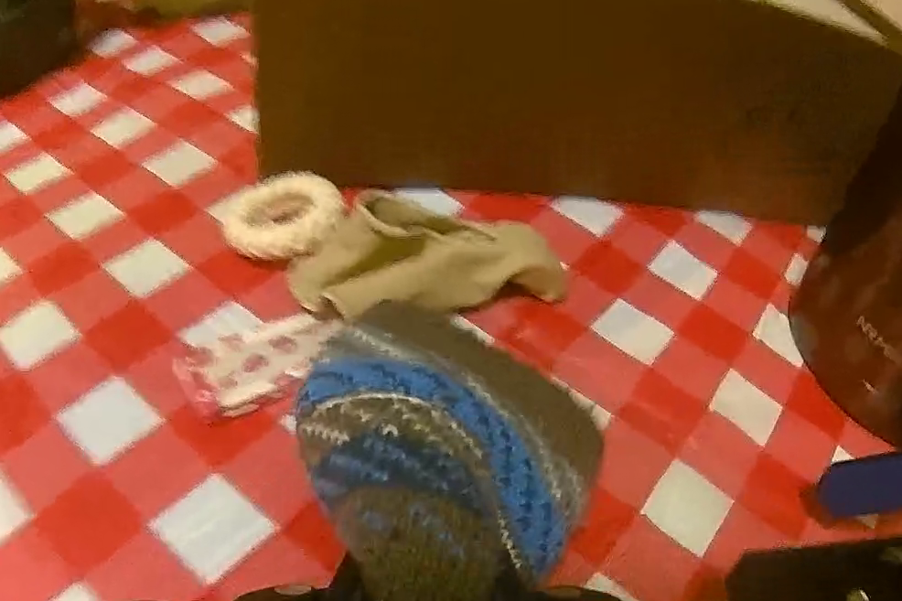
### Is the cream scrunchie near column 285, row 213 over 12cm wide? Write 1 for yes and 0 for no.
0

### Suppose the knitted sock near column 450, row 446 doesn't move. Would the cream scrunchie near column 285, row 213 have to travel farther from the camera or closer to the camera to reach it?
Closer

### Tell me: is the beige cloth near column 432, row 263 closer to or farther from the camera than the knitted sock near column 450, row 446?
Farther

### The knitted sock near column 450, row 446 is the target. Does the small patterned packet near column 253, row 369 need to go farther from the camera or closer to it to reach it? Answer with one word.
Closer

